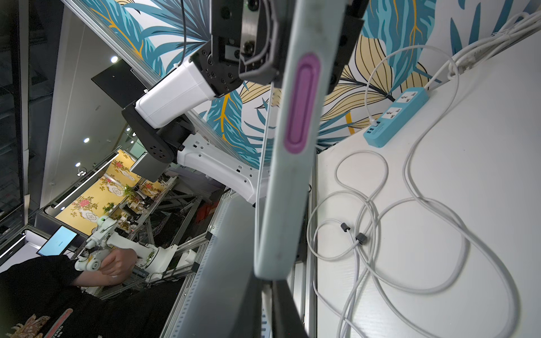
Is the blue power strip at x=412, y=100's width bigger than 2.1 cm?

Yes

